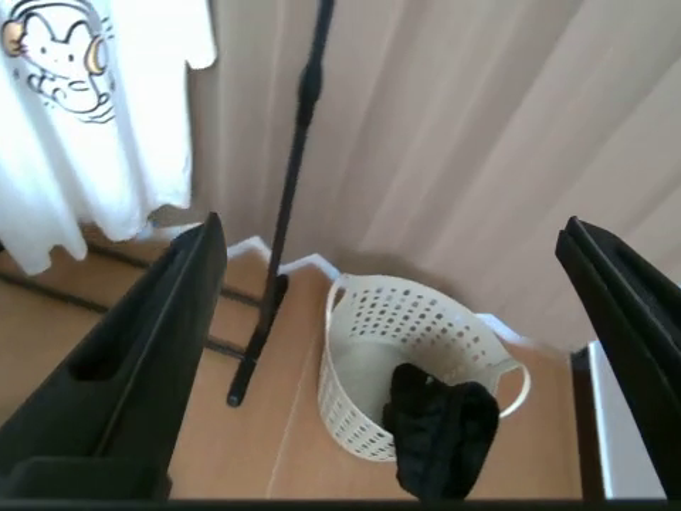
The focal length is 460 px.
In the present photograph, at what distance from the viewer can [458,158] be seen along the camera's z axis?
94.9 cm

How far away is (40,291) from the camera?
120.8cm

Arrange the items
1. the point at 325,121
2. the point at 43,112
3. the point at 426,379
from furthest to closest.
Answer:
the point at 426,379 → the point at 325,121 → the point at 43,112

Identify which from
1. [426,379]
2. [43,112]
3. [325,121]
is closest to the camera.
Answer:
[43,112]

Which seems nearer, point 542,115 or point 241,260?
point 542,115

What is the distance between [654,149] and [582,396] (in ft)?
2.748

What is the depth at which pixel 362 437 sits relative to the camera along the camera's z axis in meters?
0.972

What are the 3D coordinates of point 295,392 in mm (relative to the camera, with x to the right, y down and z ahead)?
(-116, 357, 1202)

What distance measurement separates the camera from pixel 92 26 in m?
0.677

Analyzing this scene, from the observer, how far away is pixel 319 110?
3.081 ft

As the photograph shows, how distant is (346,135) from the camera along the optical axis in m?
0.977

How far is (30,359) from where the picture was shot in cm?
110.9

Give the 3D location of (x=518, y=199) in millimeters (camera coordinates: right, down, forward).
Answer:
(392, -124, 994)

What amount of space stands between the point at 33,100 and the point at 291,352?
2.701 ft

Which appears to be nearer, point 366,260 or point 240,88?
point 240,88

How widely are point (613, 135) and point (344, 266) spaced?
770mm

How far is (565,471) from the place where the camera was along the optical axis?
4.081ft

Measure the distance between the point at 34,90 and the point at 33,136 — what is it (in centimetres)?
8.2

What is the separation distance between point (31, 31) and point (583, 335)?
1480 mm

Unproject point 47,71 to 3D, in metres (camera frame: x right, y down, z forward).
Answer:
(-0.421, -0.265, 0.670)

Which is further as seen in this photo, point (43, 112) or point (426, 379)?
point (426, 379)

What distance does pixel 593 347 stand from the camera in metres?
1.387

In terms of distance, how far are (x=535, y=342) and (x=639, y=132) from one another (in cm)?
81.5
